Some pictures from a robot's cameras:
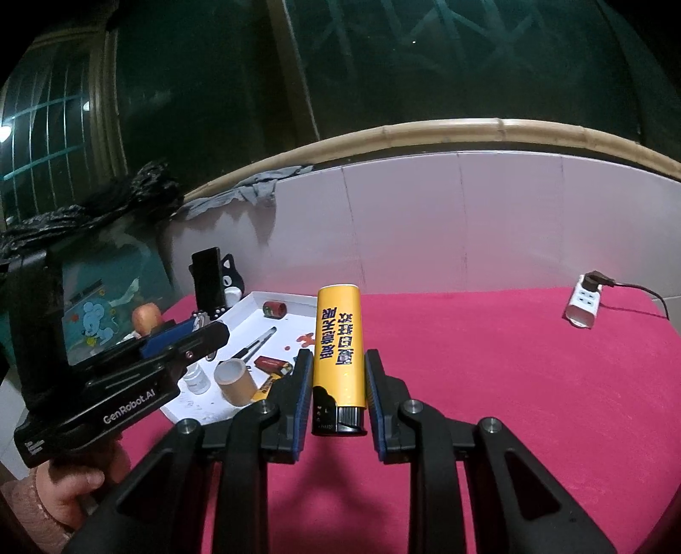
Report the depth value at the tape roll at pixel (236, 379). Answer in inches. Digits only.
12
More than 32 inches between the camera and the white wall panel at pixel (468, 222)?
No
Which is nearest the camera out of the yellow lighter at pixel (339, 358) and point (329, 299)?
yellow lighter at pixel (339, 358)
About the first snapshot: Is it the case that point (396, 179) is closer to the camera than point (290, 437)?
No
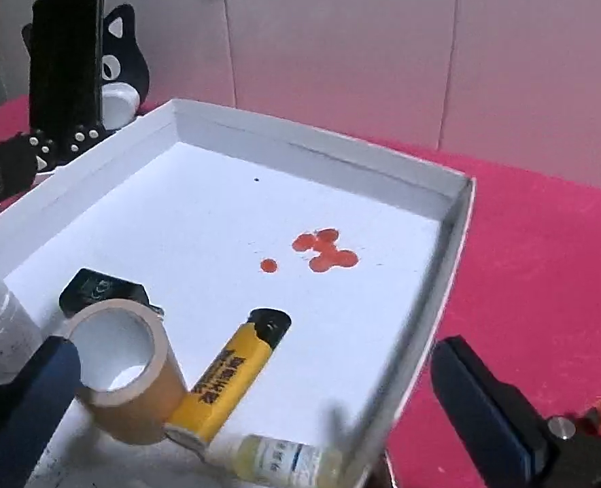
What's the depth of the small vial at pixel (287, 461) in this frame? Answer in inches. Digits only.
6
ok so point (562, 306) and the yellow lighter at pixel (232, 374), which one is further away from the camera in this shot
point (562, 306)
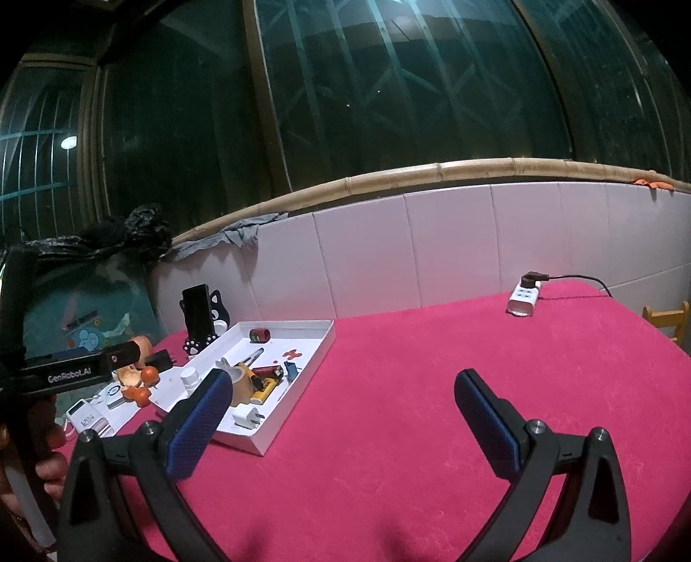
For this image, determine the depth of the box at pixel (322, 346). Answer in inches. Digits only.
18
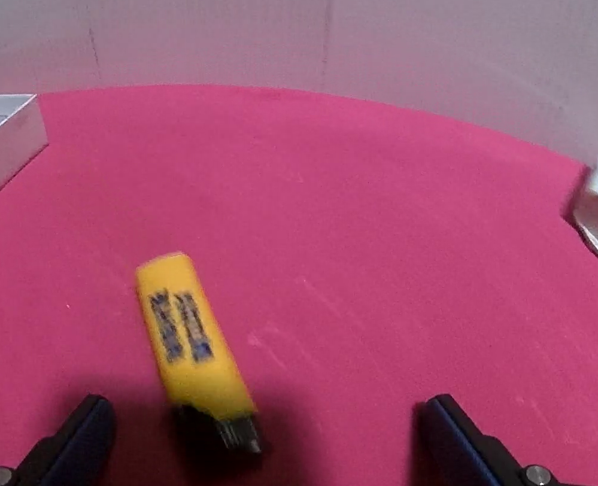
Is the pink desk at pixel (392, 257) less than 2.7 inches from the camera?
No
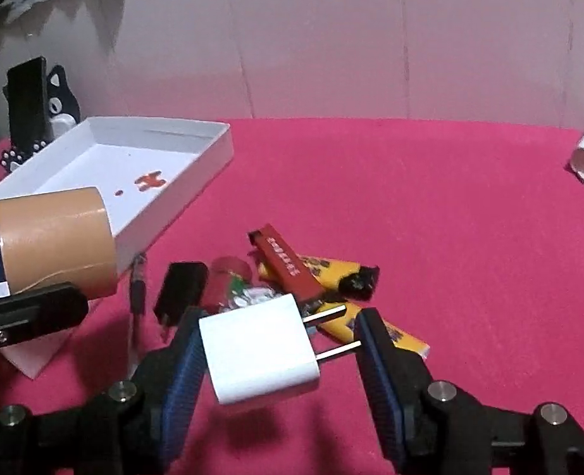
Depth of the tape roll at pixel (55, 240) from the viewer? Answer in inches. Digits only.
5
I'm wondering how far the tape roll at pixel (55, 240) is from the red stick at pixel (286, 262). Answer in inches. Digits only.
6
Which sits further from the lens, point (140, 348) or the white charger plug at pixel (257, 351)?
point (140, 348)
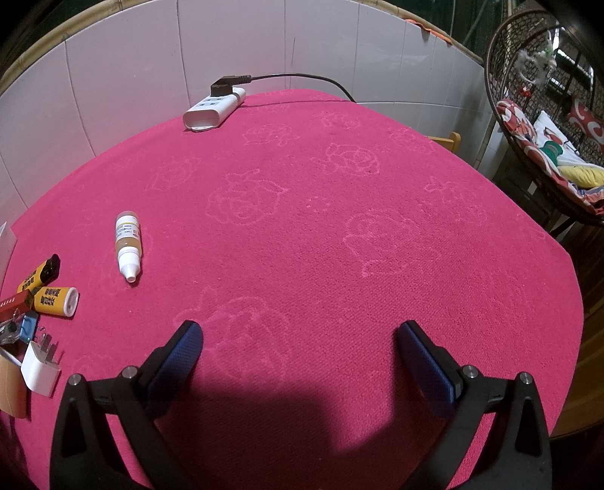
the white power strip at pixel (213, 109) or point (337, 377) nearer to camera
point (337, 377)
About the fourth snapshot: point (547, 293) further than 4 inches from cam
Yes
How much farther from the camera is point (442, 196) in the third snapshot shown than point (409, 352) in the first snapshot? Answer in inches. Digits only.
6
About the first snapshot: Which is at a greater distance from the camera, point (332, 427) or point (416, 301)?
point (416, 301)
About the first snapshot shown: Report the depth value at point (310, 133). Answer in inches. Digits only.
20
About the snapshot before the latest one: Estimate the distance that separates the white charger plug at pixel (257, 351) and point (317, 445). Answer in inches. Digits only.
4
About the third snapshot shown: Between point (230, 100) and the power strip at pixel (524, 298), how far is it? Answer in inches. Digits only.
36
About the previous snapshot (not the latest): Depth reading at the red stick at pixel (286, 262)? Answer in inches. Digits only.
10
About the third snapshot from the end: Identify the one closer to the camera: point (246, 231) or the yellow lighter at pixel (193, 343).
yellow lighter at pixel (193, 343)
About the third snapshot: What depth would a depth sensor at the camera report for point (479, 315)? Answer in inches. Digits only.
19
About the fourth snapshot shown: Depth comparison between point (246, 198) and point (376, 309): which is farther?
point (246, 198)
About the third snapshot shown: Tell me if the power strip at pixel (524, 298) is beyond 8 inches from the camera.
Yes
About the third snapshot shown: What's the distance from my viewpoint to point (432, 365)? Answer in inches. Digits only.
15
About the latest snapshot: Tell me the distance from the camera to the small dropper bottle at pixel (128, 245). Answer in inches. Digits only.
5
